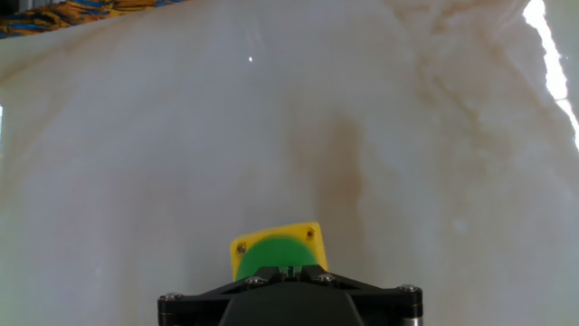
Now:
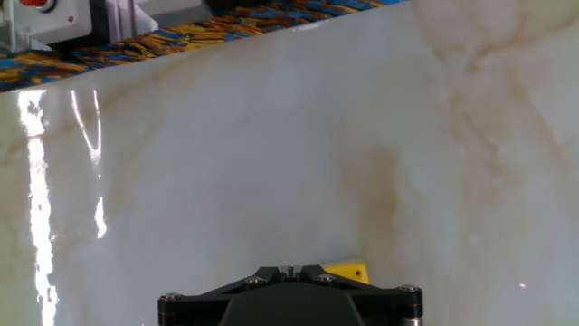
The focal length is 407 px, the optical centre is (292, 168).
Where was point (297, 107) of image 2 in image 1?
[237, 75]
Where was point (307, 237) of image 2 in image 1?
[248, 232]
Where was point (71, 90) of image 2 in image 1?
out of view
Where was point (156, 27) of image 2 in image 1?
out of view
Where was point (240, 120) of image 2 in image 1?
[167, 93]
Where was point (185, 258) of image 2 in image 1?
[85, 267]
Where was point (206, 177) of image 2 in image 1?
[120, 162]
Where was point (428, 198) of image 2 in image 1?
[398, 176]
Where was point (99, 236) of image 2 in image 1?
out of view
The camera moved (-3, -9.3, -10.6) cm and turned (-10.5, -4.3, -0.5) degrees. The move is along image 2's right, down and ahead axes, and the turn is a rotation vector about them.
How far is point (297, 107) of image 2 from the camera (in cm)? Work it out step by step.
Same point in image 1: (237, 75)
Lens distortion: small
Corrected for the turn = (237, 75) rotated by (10.5, 4.3, 0.5) degrees = (267, -7)
Disparity in y = -7 - 107 = -114 px
Pixels from centre = -7 - 168 = -175 px
Depth = (focal length * move down - pixels from centre * move ahead) / disparity = (407 * (-9.3) - (-175) * (-10.6)) / (-114) = (-3785.1 - 1855) / (-114) = -5640.1 / (-114) = 49.5 cm
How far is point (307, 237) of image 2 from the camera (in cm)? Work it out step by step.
Same point in image 1: (248, 232)
Lens distortion: small
Corrected for the turn = (248, 232) rotated by (10.5, 4.3, 0.5) degrees = (279, 156)
Disparity in y = 156 - 237 = -81 px
Pixels from centre = 156 - 168 = -12 px
Depth = (focal length * move down - pixels from centre * move ahead) / disparity = (407 * (-9.3) - (-12) * (-10.6)) / (-81) = (-3785.1 - 127.2) / (-81) = -3912.3 / (-81) = 48.3 cm
